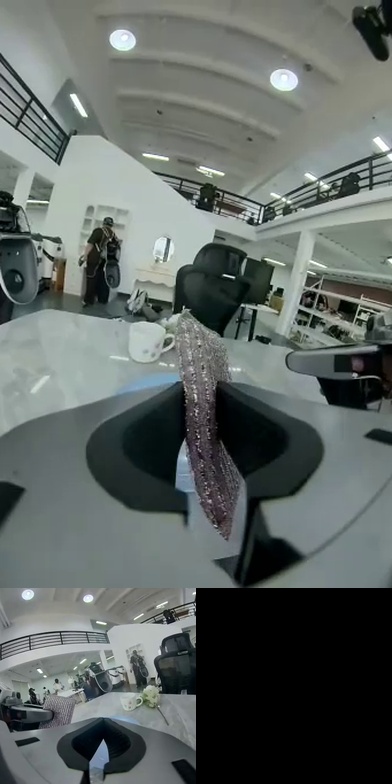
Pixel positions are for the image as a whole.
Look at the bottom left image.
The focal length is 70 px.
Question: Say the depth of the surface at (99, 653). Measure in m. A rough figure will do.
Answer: 4.40

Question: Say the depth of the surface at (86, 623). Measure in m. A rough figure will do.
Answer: 3.59

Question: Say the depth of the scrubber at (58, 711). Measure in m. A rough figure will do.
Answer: 0.17

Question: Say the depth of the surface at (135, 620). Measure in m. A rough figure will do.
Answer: 3.45

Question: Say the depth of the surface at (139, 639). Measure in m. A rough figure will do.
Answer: 2.77

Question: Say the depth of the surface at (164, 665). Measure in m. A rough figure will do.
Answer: 0.49

